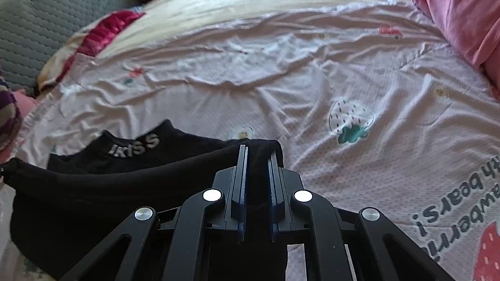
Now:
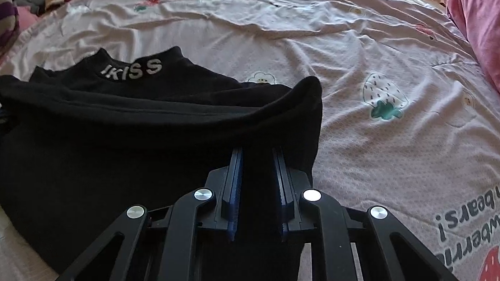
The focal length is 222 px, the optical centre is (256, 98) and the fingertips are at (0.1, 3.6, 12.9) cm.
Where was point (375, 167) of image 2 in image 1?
[347, 187]
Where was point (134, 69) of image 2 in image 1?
[137, 146]
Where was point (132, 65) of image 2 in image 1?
[134, 143]
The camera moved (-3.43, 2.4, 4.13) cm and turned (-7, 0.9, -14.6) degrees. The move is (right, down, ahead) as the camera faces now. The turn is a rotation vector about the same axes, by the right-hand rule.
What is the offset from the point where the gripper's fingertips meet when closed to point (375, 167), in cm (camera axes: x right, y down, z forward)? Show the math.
In image 1: (347, 187)
Lens distortion: too large to triangulate
Estimated depth ≈ 15.2 cm
Right of the camera ≈ 9.5 cm
Down from the camera ≈ 5.5 cm
From the fingertips = (right, down, depth) − fingertips = (9.5, 5.5, 15.2) − (0.1, 3.6, 12.9) = (9.4, 1.9, 2.3) cm
Would closing now pinch that exact spot? no
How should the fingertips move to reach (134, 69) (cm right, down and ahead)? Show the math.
In image 1: (137, 146)
Lens distortion: too large to triangulate
Estimated depth ≈ 23.3 cm
Right of the camera ≈ -14.5 cm
Down from the camera ≈ -3.5 cm
From the fingertips = (right, down, depth) − fingertips = (-14.5, -3.5, 23.3) − (0.1, 3.6, 12.9) = (-14.6, -7.1, 10.4) cm
Would closing now pinch that exact spot? no
